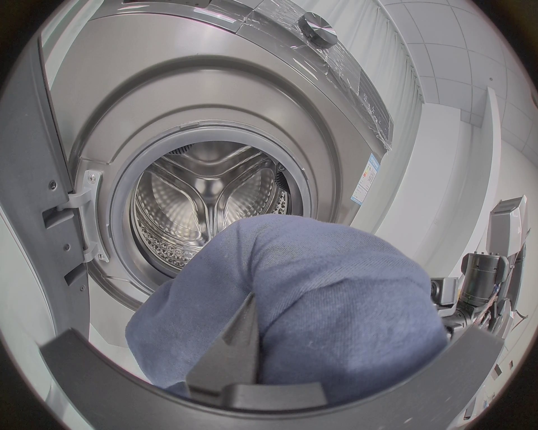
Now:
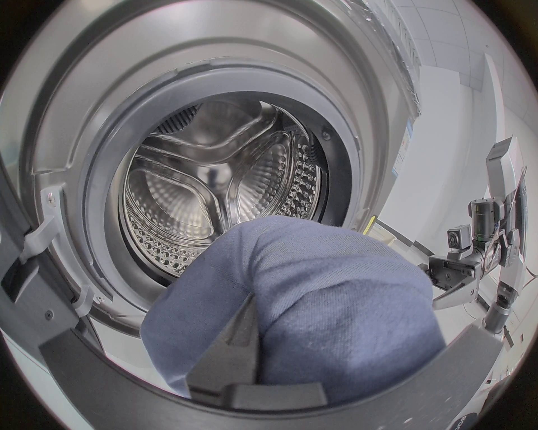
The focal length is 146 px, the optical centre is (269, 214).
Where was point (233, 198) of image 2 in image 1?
[221, 209]
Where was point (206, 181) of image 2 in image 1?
[201, 191]
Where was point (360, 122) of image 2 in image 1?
[313, 159]
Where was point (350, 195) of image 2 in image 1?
[305, 215]
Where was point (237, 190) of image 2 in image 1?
[225, 202]
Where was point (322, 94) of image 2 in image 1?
[275, 141]
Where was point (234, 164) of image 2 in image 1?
[227, 179]
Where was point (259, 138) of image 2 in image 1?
[251, 161]
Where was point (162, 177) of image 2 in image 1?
[164, 181]
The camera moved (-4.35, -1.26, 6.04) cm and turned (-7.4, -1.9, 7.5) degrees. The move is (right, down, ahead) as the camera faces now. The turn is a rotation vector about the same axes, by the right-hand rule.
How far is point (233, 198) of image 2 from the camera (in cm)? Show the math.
Match in image 1: (221, 209)
Lens distortion: small
Corrected for the turn = (221, 209) rotated by (7.4, 1.9, -7.5) degrees = (224, 196)
Shift in x = 224 - 233 = -9 px, too small to triangulate
Depth: about 41.1 cm
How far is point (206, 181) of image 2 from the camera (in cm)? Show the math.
Match in image 1: (201, 191)
Lens distortion: small
Corrected for the turn = (201, 191) rotated by (7.4, 1.9, -7.5) degrees = (202, 181)
Shift in x = 202 - 206 = -4 px, too small to triangulate
Depth: about 35.3 cm
